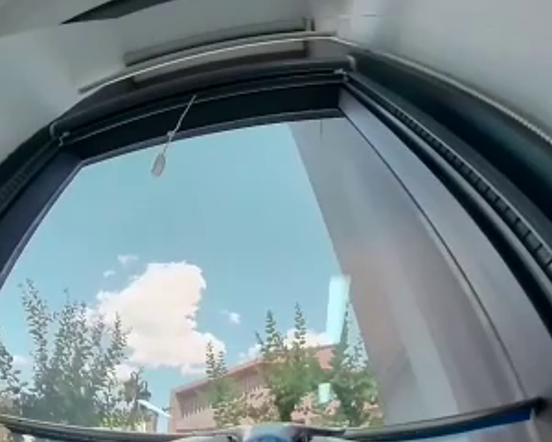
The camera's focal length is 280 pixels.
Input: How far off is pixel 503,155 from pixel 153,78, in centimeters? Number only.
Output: 134.0
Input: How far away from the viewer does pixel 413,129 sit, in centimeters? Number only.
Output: 34.8
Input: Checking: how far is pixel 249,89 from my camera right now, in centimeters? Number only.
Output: 58.1
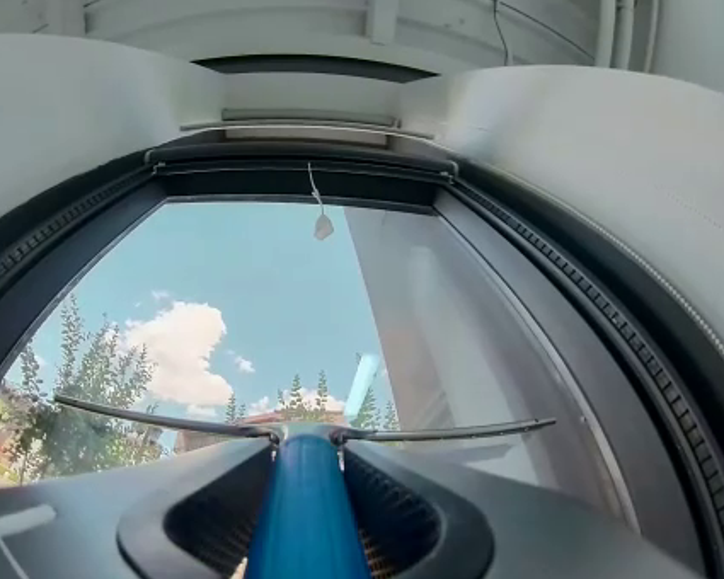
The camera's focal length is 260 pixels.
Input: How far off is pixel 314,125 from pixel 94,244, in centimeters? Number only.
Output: 62.1
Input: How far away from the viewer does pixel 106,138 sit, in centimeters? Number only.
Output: 30.1
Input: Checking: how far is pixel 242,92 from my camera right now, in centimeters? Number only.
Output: 90.5
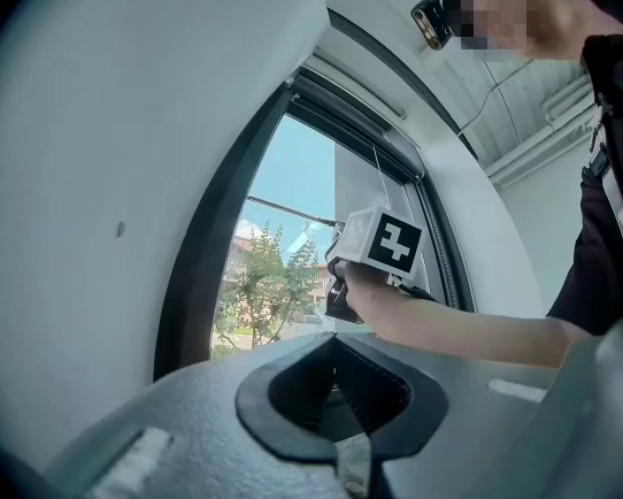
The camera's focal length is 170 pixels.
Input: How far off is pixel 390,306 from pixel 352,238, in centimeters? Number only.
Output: 8.9
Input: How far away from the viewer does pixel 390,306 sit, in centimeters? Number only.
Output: 17.5
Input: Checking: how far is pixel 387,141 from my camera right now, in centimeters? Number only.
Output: 60.7
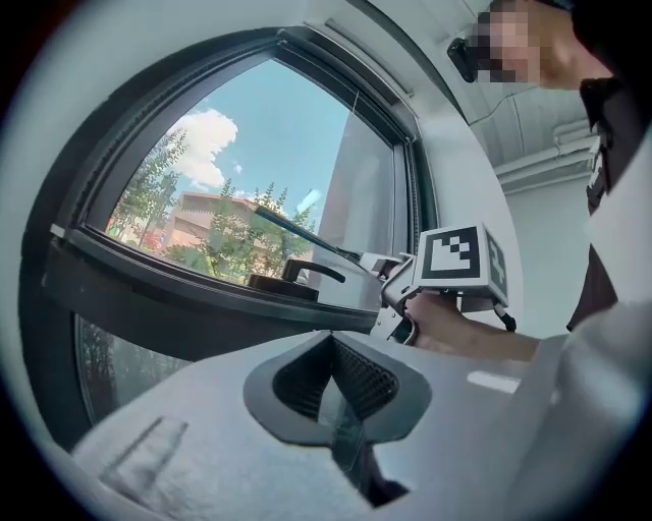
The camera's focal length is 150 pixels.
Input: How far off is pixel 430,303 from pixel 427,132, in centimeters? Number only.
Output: 88.0
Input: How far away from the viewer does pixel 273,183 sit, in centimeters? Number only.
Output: 33.7
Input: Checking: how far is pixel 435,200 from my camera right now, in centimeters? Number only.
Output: 45.4
